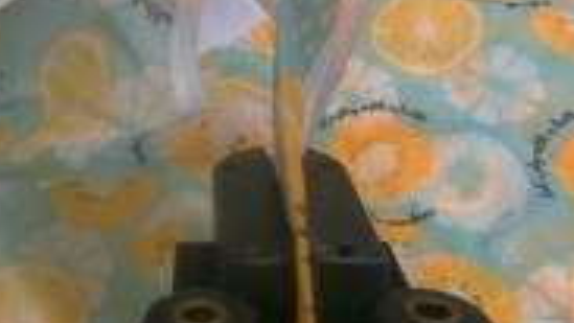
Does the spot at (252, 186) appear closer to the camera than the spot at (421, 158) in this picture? yes
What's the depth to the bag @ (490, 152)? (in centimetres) 29.6 centimeters or so.
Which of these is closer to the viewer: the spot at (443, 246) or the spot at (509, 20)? The spot at (443, 246) sits closer.
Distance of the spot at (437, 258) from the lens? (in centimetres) Approximately 26.9 centimeters.
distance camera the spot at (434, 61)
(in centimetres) Maybe 32.7 centimeters.
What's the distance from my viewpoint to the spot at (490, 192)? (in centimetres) Roughly 28.4 centimeters.
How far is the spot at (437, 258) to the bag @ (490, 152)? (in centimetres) Best guess: 5.6 centimeters.
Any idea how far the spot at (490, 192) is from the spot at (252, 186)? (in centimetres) It comes to 20.5 centimeters.
